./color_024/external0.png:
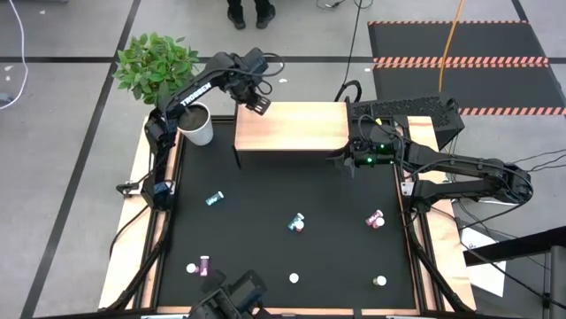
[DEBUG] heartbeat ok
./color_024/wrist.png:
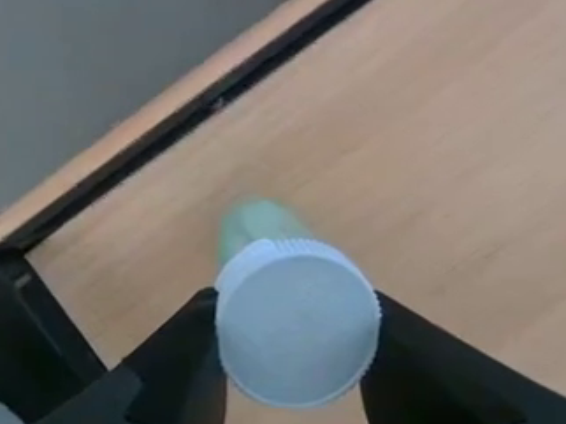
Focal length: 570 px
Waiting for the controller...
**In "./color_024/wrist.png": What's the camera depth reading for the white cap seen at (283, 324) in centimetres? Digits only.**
8.5

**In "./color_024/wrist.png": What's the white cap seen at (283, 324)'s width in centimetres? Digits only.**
2.5

